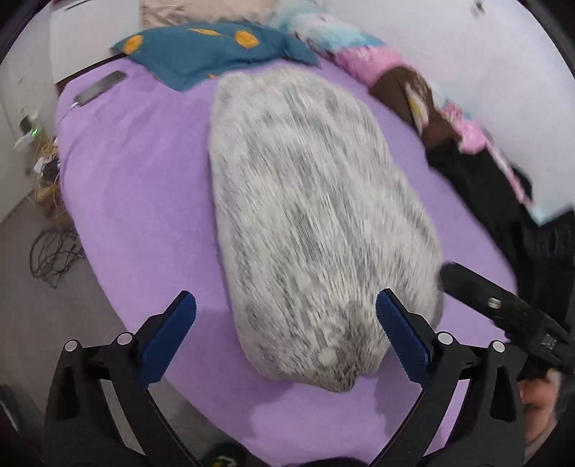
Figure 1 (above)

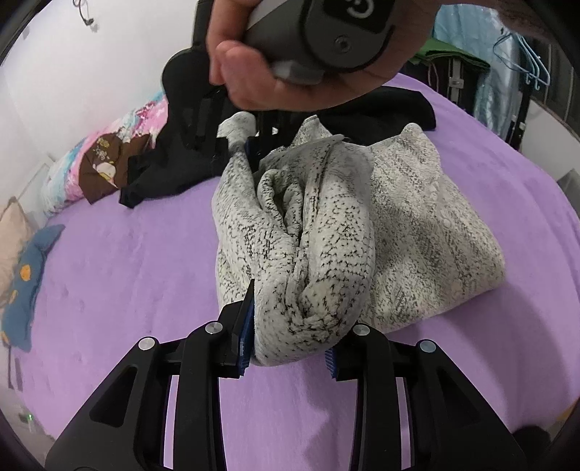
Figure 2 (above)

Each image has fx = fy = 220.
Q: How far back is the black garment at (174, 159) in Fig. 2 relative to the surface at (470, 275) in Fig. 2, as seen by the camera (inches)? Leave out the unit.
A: 13.9
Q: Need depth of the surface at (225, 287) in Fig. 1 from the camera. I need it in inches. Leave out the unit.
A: 10.2
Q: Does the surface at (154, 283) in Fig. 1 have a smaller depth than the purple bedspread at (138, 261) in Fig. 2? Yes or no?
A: yes
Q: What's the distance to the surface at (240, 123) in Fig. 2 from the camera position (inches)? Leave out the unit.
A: 6.6
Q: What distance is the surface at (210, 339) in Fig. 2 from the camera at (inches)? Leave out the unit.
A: 2.8
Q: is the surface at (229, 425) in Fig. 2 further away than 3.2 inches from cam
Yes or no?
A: yes
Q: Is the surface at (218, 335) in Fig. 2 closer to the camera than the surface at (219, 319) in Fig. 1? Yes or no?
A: yes
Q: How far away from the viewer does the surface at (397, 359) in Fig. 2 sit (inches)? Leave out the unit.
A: 2.6
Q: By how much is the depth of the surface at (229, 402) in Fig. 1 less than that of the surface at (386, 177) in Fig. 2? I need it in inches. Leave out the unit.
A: 3.8
